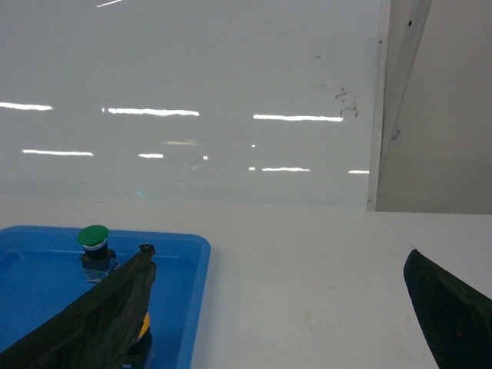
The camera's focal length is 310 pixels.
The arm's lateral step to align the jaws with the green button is 21.6 cm left.
